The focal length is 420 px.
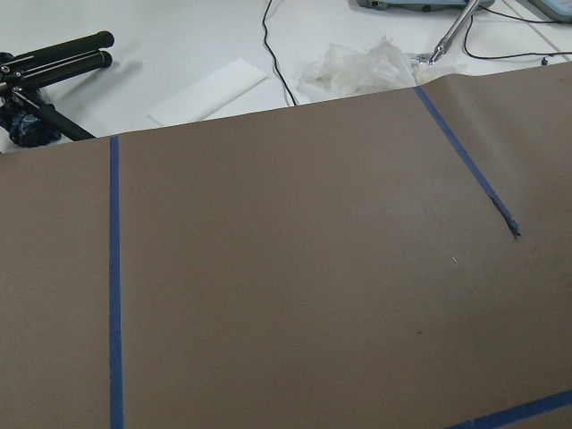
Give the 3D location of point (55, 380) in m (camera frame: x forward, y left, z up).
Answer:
(0.342, 0.191, -0.135)

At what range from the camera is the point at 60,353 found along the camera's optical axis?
35.5 centimetres

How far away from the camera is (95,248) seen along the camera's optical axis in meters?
0.41

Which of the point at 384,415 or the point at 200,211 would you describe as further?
the point at 200,211

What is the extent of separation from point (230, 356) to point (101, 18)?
0.81 m

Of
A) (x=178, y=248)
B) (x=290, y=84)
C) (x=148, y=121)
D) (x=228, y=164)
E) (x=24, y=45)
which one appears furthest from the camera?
(x=24, y=45)

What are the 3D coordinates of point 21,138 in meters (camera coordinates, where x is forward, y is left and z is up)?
(0.600, 0.385, 0.114)

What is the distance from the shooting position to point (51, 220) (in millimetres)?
435

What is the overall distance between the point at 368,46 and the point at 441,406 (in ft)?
2.19

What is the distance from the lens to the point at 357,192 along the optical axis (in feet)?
1.50

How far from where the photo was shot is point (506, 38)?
0.82 meters

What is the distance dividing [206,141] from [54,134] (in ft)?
0.91

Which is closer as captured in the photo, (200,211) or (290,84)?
(200,211)

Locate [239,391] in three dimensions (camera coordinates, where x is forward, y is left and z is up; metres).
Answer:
(0.338, 0.039, -0.142)

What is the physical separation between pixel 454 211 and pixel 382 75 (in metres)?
0.31

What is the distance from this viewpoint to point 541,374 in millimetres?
346

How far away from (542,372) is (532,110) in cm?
34.6

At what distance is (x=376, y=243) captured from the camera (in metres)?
0.42

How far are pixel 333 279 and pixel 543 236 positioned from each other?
0.22 meters

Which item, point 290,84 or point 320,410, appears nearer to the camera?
point 320,410

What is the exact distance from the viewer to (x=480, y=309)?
0.38 meters

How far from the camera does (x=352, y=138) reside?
19.95 inches

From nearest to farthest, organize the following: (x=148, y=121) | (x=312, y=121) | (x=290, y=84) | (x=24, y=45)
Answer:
(x=312, y=121), (x=148, y=121), (x=290, y=84), (x=24, y=45)
